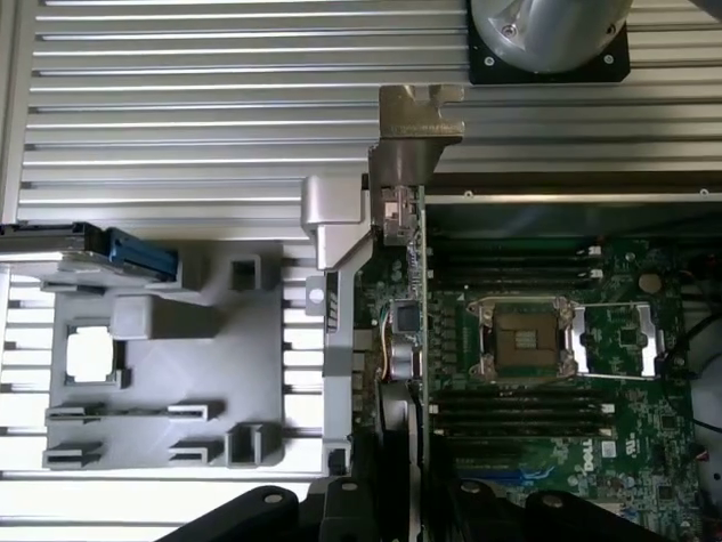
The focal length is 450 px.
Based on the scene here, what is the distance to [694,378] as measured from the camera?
1.230 ft

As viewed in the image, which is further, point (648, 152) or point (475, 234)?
point (648, 152)

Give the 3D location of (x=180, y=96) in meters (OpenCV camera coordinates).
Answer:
(-0.186, -0.181, 0.463)

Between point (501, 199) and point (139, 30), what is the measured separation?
0.440m

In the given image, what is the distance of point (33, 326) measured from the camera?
0.434 metres

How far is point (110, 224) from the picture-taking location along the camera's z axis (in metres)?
0.447

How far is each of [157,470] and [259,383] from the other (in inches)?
4.91

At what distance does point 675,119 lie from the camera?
444 mm

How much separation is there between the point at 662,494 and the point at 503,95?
39.5 centimetres

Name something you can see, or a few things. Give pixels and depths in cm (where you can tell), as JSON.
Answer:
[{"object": "green motherboard", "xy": [533, 374], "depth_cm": 39.5}, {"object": "gpu", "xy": [405, 322]}]

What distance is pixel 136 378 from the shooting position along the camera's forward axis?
16.49 inches

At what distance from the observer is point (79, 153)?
45.7cm

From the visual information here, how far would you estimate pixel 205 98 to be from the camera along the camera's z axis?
0.463 meters

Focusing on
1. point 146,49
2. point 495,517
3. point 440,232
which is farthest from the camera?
point 146,49

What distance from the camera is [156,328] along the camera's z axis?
290 millimetres

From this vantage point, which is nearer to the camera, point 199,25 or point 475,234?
point 475,234

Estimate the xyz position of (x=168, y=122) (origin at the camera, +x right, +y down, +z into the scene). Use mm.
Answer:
(-198, -152, 459)

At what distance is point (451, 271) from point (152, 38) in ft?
1.310
